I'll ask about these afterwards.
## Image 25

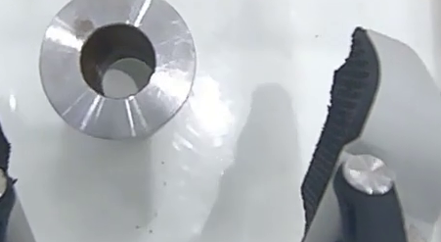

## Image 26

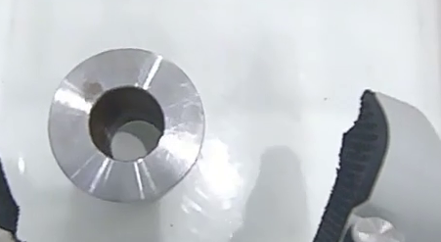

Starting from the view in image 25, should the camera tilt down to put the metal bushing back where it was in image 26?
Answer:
No
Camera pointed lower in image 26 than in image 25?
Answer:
No
